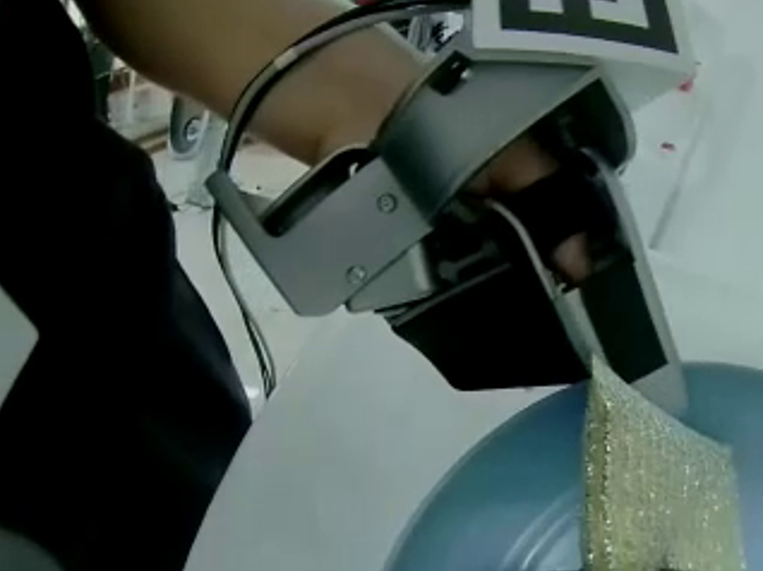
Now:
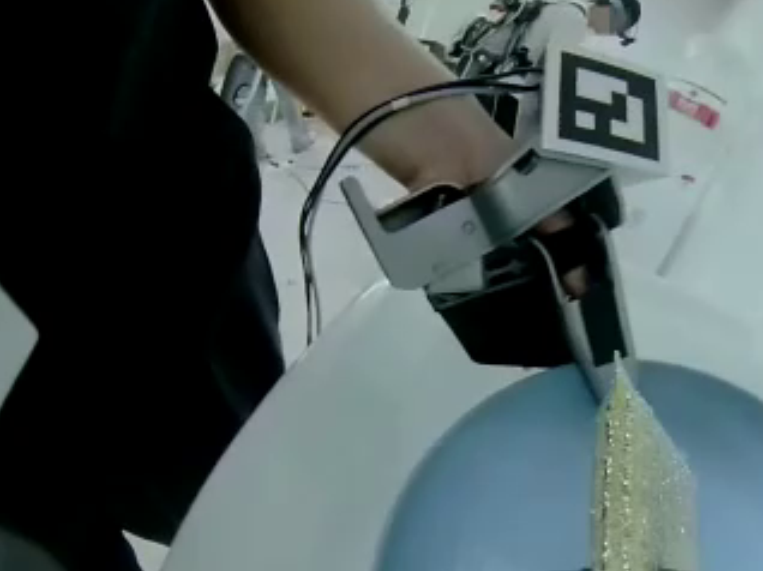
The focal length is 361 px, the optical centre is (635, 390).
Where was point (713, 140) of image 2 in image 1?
[689, 106]
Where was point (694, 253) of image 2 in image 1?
[683, 228]
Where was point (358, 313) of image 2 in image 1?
[322, 347]
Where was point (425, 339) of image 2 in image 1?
[408, 362]
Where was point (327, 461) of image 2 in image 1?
[316, 524]
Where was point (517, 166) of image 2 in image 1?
moved
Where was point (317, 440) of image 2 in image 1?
[300, 501]
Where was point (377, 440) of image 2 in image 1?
[369, 489]
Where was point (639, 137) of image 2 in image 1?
moved
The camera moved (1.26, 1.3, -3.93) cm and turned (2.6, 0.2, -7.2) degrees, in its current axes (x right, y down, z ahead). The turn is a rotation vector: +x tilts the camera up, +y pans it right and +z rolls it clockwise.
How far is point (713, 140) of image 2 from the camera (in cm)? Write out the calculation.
Same point in image 1: (689, 106)
Lens distortion: too large to triangulate
Depth by eye ≈ 101.0 cm
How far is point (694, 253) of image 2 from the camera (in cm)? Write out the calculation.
Same point in image 1: (683, 228)
Lens distortion: too large to triangulate
Depth by eye ≈ 106.8 cm
